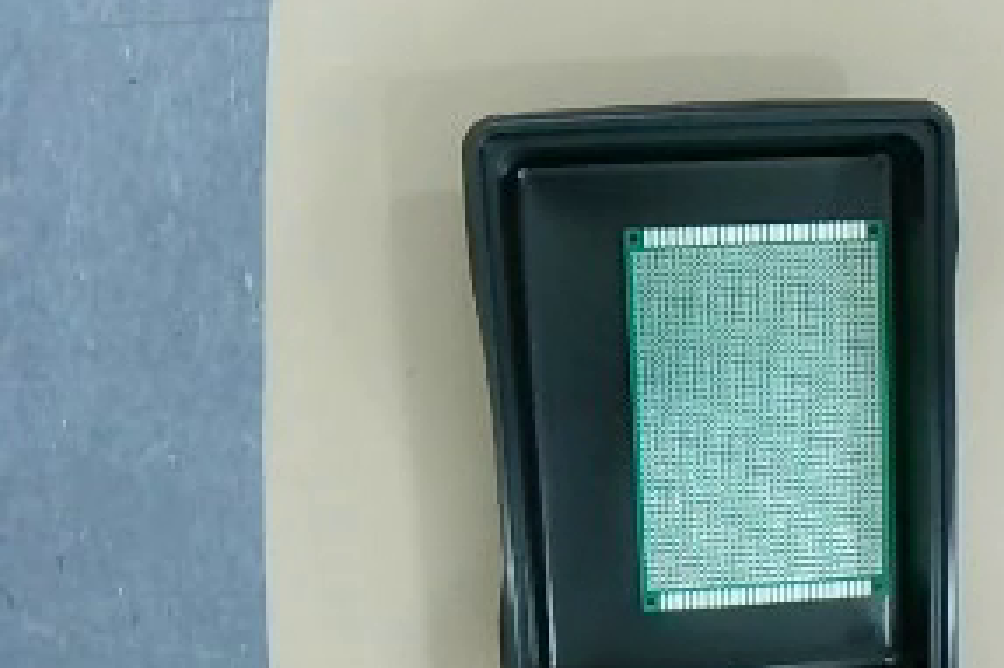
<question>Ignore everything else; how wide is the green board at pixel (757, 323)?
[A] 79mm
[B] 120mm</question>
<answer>A</answer>
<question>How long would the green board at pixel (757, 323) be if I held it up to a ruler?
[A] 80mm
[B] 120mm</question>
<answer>B</answer>
